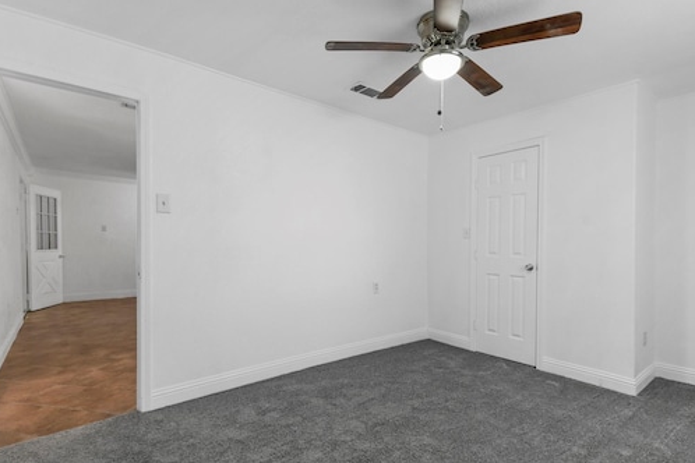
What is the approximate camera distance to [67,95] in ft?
12.6

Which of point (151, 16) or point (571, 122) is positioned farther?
point (571, 122)

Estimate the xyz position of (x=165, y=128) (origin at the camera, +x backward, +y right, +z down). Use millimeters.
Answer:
(-2853, -1246, -697)

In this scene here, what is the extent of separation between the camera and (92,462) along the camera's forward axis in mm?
2076

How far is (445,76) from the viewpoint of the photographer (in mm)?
2202

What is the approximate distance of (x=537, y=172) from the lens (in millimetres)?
3741

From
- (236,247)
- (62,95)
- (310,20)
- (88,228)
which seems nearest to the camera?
(310,20)

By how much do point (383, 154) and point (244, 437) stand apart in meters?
2.98

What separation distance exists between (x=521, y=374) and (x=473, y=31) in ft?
8.88

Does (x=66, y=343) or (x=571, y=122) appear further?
(x=66, y=343)

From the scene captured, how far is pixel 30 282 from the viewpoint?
658cm

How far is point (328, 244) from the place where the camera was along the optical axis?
3.85 metres

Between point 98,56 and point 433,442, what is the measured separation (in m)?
3.07

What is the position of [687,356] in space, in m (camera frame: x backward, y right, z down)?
(-3.30, 2.79, 1.03)

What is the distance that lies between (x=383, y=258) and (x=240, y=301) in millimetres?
1663

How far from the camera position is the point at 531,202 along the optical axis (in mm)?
3792

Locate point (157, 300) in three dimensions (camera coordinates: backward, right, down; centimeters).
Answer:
(-276, -128, 47)

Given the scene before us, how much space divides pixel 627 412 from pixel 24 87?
5432 mm

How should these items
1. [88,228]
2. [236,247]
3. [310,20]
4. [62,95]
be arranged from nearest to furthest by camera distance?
[310,20] < [236,247] < [62,95] < [88,228]

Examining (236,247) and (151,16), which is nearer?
(151,16)

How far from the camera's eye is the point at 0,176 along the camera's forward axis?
407cm

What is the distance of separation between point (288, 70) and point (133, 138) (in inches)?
132

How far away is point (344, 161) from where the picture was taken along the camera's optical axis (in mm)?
3987
